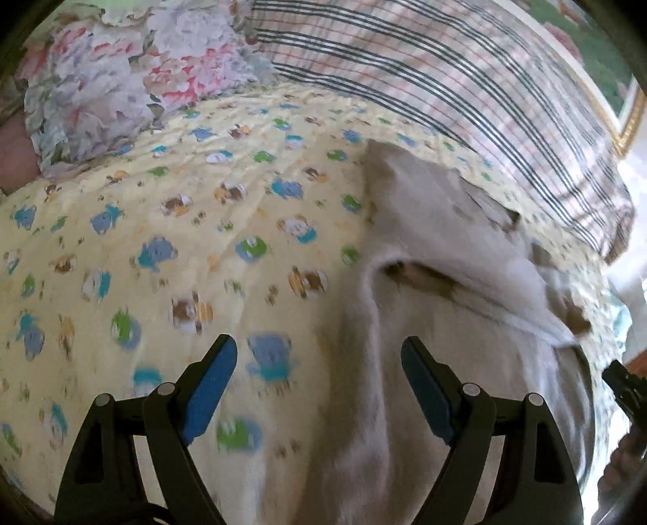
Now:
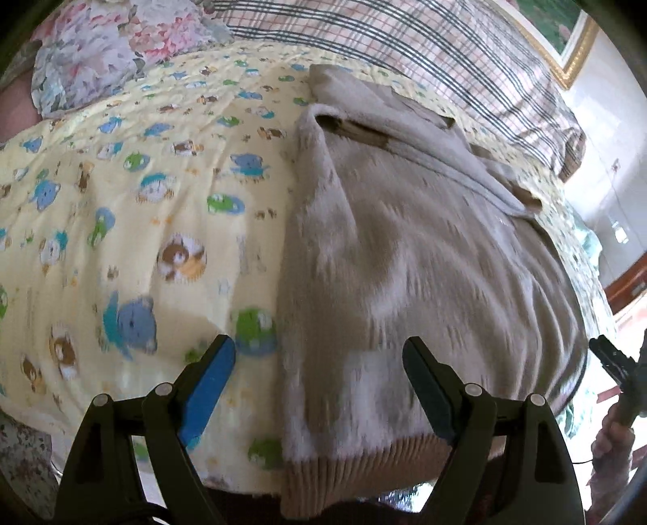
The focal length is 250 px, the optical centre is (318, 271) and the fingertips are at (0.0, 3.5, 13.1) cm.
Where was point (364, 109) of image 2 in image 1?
[435, 242]
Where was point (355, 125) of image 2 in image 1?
[419, 268]
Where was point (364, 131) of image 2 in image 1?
[429, 276]
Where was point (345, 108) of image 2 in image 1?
[410, 241]
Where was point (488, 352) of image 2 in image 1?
out of view
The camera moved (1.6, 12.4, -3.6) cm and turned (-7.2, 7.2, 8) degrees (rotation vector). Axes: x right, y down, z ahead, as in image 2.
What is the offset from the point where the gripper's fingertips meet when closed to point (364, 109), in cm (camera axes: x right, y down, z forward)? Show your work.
In image 1: (435, 242)
Lens distortion: too large to triangulate
Depth by eye ≈ 24.9 cm
Right of the camera ≈ 5.4 cm
Down from the camera ≈ -19.3 cm
Offset = (right, down, depth) − fingertips = (5.4, -19.3, 24.9) − (0.0, 3.5, 13.1) = (5.4, -22.8, 11.8) cm
Would the fingertips close on that exact spot? no
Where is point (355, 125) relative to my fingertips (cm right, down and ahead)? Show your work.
In image 1: (419, 268)
Lens distortion: too large to triangulate
Depth by eye ≈ 24.0 cm
Right of the camera ≈ 4.0 cm
Down from the camera ≈ -16.1 cm
Offset = (right, down, depth) − fingertips = (4.0, -16.1, 24.0) − (0.0, 3.5, 13.1) = (4.0, -19.6, 10.9) cm
Would the fingertips close on that exact spot? no
